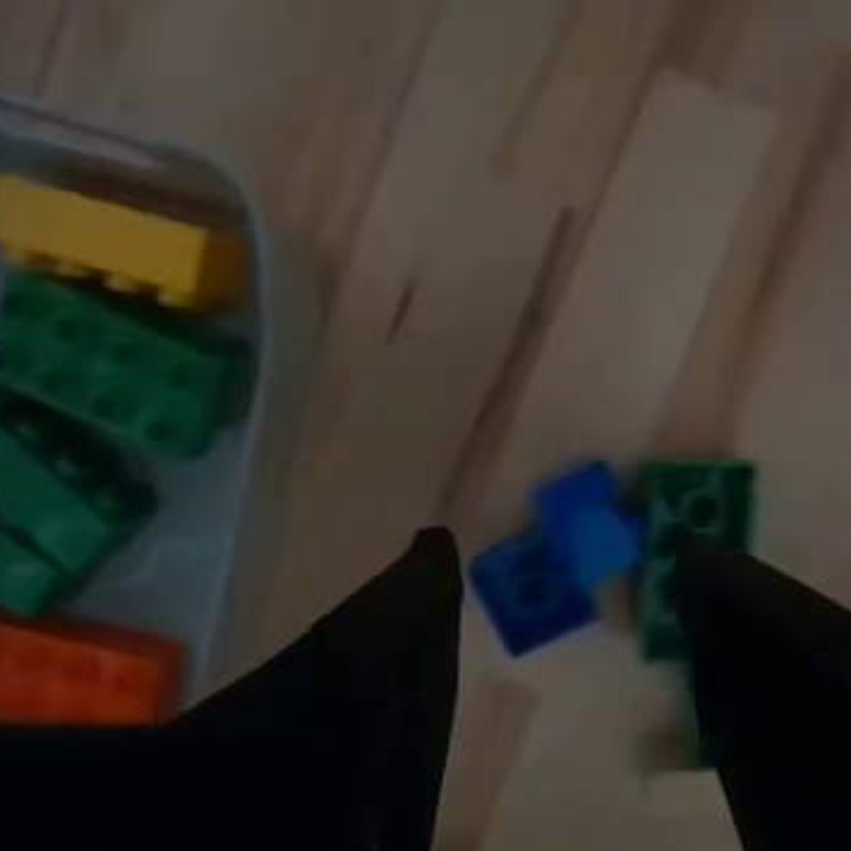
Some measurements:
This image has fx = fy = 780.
<question>If the arm carries something sideways from the yellow brick at pixel x=63, y=231 to the blue block at pixel x=538, y=602, which direction does it move across the picture, right or left? Answer in JSON.</question>
<answer>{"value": "right"}</answer>
<question>If you stood in front of the camera facing into its lens, which hand would be on the side of the yellow brick at pixel x=63, y=231: right or left? Answer in JSON.</question>
<answer>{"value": "right"}</answer>
<question>Suppose I rotate this shot 90° clockwise to make it portrait. Will the green brick at pixel x=111, y=358 sit lower or higher in the frame than the blue block at pixel x=538, y=602? Answer in JSON.</question>
<answer>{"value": "higher"}</answer>
<question>Say someone nudges the orange block at pixel x=53, y=672 straight toward the middle of the picture. Would it slide left or right? Answer in JSON.</question>
<answer>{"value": "right"}</answer>
